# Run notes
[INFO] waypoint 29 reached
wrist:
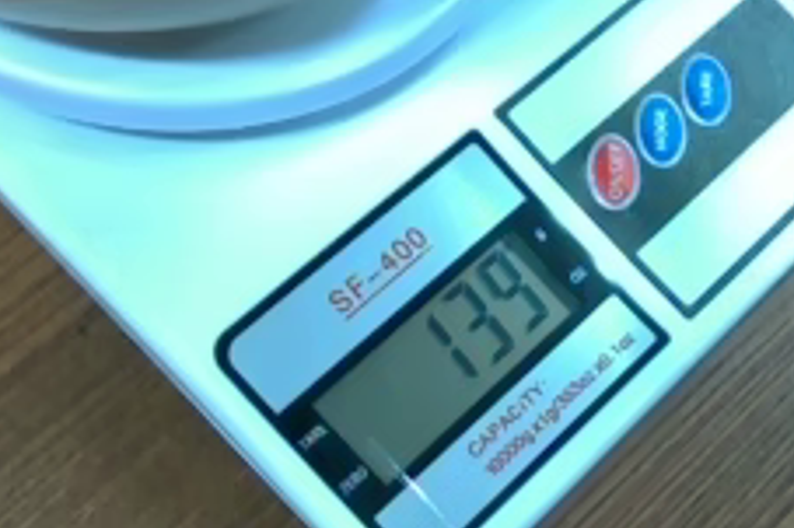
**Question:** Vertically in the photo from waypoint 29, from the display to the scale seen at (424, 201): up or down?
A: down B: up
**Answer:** B

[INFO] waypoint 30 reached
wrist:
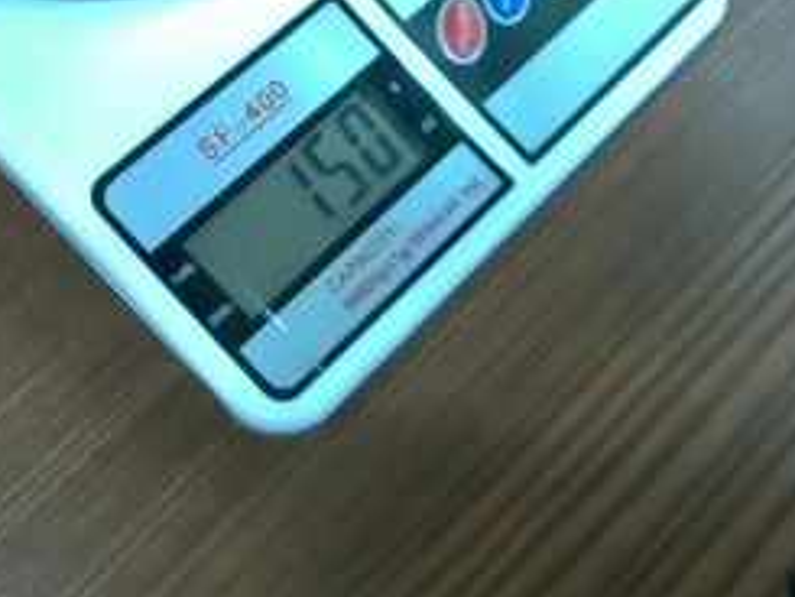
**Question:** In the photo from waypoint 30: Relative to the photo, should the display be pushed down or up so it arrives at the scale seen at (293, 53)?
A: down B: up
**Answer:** B

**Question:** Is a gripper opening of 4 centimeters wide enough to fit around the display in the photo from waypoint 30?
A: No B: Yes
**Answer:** B

